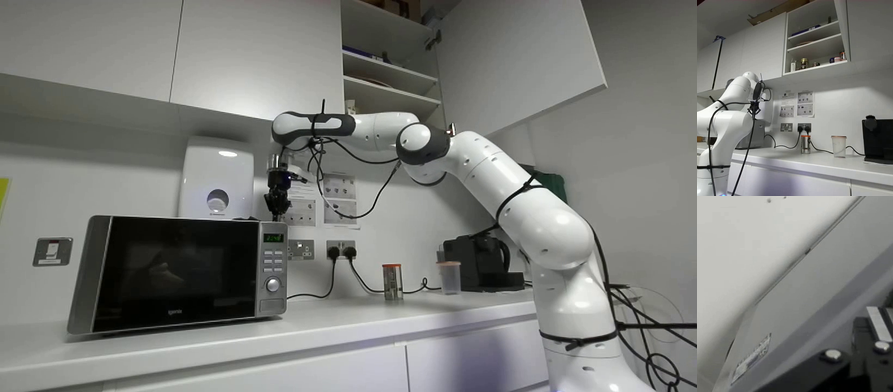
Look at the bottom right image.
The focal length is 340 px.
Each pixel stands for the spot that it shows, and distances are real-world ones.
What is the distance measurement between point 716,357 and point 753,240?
0.601ft

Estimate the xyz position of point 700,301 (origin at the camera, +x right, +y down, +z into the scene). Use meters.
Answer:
(-0.124, 0.010, 0.456)

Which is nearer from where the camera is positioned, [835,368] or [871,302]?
[835,368]

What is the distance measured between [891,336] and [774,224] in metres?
0.30

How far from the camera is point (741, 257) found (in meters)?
0.43

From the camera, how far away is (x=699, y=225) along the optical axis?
414mm

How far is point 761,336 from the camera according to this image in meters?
0.27

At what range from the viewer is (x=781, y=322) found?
0.25m

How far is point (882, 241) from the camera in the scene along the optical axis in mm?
209

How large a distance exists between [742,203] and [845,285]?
0.24 m

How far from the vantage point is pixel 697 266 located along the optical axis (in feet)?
1.43

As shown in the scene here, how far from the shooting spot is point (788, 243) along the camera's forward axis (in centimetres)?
41.8

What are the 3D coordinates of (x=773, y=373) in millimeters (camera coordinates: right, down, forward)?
(-14, 50, 213)

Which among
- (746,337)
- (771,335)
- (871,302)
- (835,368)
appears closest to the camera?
(835,368)

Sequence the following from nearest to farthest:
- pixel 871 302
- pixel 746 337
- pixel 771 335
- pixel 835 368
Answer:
1. pixel 835 368
2. pixel 871 302
3. pixel 771 335
4. pixel 746 337

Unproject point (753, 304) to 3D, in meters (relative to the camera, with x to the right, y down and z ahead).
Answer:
(-0.055, 0.014, 0.454)

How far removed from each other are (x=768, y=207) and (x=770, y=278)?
90 millimetres

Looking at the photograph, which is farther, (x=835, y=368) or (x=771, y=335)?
(x=771, y=335)

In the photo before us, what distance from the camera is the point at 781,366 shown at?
0.21 metres

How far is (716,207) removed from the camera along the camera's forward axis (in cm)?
40.4

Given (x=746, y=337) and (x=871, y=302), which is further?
(x=746, y=337)

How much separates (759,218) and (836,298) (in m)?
0.23

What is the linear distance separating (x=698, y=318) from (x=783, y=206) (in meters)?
0.19
